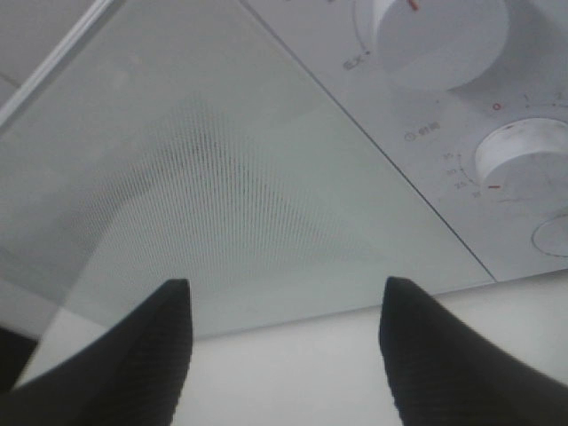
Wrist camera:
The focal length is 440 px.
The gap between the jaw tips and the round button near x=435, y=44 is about 8.8 centimetres.
